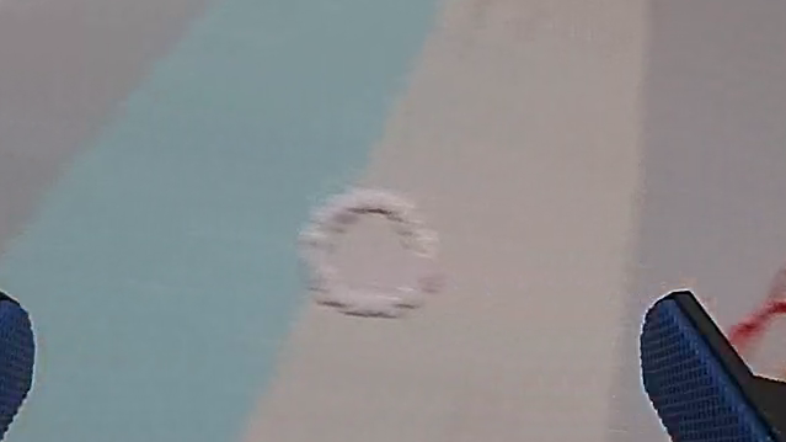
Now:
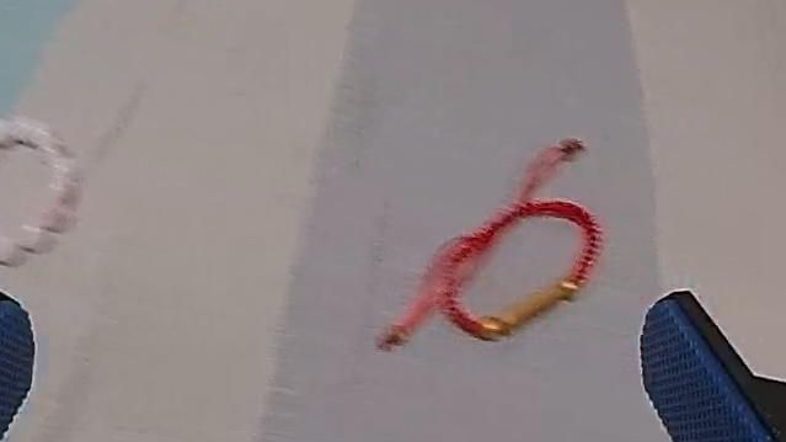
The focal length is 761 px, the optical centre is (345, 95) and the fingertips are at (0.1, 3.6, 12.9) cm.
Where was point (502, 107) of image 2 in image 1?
[755, 223]
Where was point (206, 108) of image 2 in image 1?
[536, 201]
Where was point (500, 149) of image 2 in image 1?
[755, 258]
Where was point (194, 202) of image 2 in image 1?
[537, 281]
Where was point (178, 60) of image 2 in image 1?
[508, 155]
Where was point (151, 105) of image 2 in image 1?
[491, 192]
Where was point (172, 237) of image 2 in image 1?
[523, 308]
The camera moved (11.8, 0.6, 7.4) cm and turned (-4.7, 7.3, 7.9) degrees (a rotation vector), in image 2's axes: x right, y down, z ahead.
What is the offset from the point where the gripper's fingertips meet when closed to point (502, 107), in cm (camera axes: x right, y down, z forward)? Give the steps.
In image 1: (755, 223)
Lens distortion: too large to triangulate
Estimated depth ≈ 34.0 cm
Right of the camera = (x - centre x) * depth / focal length = (502 - 345) * 34.0 / 761 = 7.0 cm
Down from the camera = (y - centre y) * depth / focal length = (107 - 95) * 34.0 / 761 = 0.5 cm
Offset = (right, down, depth) - fingertips = (7.0, 0.5, 34.0) - (0.1, 3.6, 12.9) = (6.9, -3.1, 21.1) cm
If I closed now, would that point be between the fingertips? no
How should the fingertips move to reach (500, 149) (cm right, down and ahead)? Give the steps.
In image 1: (755, 258)
Lens distortion: too large to triangulate
Estimated depth ≈ 32.2 cm
Right of the camera = (x - centre x) * depth / focal length = (500 - 345) * 32.2 / 761 = 6.6 cm
Down from the camera = (y - centre y) * depth / focal length = (149 - 95) * 32.2 / 761 = 2.3 cm
Offset = (right, down, depth) - fingertips = (6.6, 2.3, 32.2) - (0.1, 3.6, 12.9) = (6.5, -1.3, 19.3) cm
If I closed now, would that point be between the fingertips? no
